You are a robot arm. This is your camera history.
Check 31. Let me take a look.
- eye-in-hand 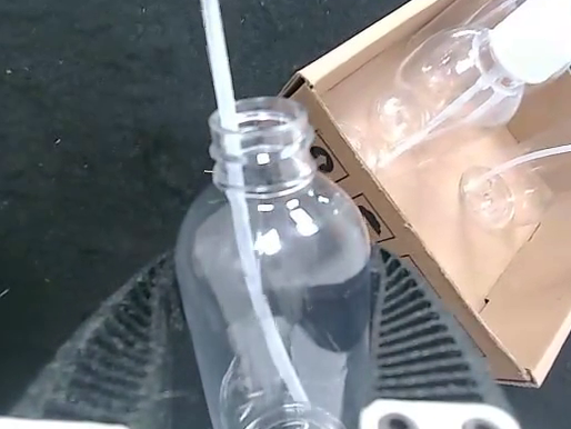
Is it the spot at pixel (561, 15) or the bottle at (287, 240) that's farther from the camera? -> The spot at pixel (561, 15).
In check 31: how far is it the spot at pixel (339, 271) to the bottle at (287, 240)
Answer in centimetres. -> 1.4cm.
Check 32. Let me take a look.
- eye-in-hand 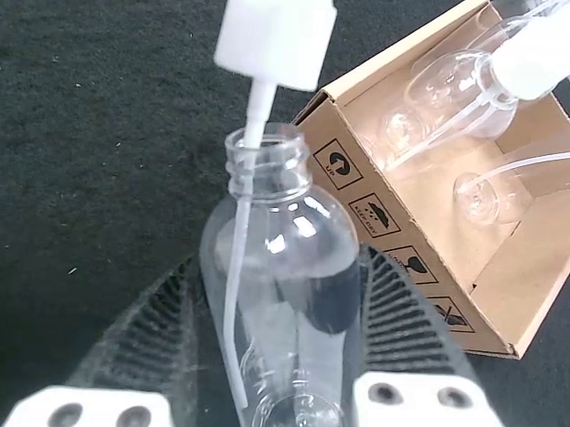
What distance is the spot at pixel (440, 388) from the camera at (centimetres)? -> 8.2cm.
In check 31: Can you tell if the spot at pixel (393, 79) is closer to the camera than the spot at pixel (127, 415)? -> No.
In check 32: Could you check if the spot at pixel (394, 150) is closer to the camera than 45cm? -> Yes.
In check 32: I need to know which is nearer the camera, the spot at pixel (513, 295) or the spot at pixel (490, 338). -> The spot at pixel (490, 338).
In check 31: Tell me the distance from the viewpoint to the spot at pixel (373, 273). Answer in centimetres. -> 11.8cm.
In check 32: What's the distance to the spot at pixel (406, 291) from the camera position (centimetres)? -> 11.1cm.
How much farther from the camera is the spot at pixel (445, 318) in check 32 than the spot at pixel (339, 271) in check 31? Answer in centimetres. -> 10.8cm.
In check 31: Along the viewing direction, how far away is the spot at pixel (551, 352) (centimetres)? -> 21.5cm.
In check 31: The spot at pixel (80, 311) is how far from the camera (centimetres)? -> 19.0cm.
